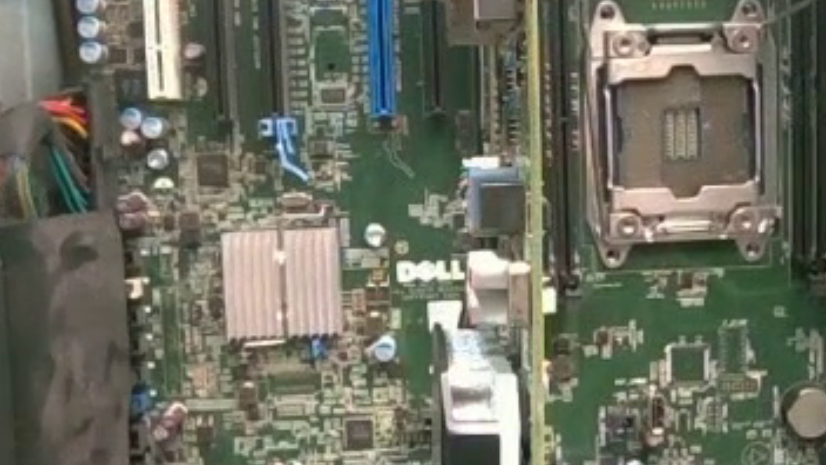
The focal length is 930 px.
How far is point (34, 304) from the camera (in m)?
0.260
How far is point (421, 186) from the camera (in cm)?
36.0
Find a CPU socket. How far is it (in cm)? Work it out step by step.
Pixel: (676, 95)
Opposite edges: (678, 24), (685, 240)
Apparent span = sqrt((685 - 678)**2 + (240 - 24)**2) = 216 px
Real span ~ 8.3 cm
Distance = focal length * real span / apparent span = 930 * 8.3 / 216 = 35.7 cm
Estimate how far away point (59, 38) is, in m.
0.347
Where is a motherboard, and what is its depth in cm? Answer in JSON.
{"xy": [329, 153], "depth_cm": 35.7}
